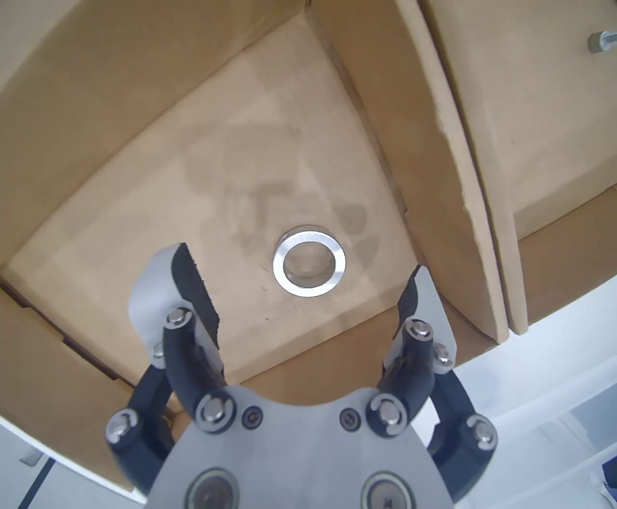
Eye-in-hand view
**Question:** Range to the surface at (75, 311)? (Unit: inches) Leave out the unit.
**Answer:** 7.0

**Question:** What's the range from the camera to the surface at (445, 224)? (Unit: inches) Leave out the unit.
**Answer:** 4.6

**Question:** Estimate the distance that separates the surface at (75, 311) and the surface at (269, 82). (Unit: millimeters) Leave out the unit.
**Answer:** 225

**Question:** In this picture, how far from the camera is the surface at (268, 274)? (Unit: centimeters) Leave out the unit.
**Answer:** 17.3

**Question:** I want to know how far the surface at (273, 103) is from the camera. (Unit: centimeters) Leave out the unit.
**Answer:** 13.0

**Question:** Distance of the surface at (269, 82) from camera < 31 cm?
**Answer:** Yes

